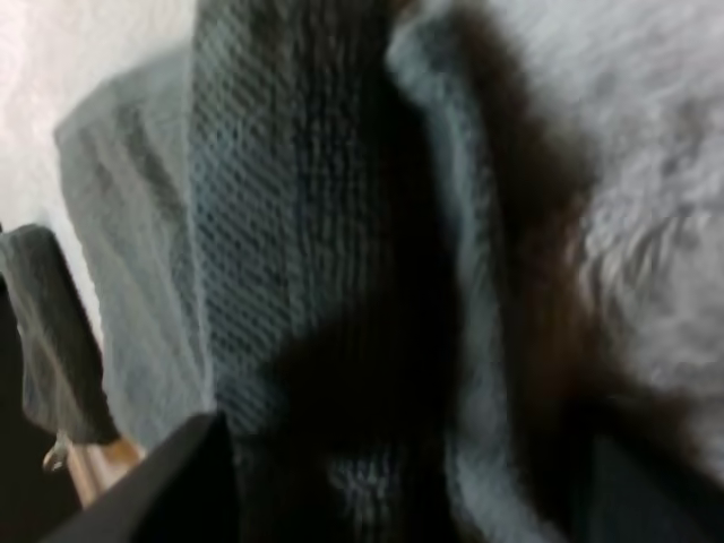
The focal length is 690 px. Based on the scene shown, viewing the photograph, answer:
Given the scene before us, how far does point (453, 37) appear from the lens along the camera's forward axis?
0.109 m

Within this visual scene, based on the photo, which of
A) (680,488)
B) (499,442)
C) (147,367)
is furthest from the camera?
(147,367)

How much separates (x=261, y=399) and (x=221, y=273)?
0.024m

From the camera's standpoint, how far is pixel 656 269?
3.70 inches

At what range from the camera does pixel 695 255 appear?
0.292ft

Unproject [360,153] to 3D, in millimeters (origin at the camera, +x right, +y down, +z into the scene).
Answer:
(-2, -21, 114)

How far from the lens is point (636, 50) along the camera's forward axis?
0.284ft

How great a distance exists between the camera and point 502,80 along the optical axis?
106mm

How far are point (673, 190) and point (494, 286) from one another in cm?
3.1

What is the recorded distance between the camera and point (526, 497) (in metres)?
0.113

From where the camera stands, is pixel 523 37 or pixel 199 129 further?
pixel 199 129

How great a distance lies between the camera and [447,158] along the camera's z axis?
0.368 ft

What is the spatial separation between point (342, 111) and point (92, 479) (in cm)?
59.8

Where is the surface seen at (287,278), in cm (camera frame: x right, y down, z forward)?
(-1.4, -0.1, 11.9)

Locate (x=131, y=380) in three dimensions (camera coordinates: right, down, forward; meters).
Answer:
(-0.108, 0.045, 0.314)

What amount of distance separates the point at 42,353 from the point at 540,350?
40.4cm

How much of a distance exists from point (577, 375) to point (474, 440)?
0.80 inches

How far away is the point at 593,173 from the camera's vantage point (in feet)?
0.317

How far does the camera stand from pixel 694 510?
79 millimetres

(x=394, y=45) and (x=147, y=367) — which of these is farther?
(x=147, y=367)

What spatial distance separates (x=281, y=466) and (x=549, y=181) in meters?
0.068

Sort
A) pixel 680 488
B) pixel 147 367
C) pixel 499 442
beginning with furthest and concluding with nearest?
pixel 147 367, pixel 499 442, pixel 680 488

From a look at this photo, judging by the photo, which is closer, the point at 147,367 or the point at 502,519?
the point at 502,519
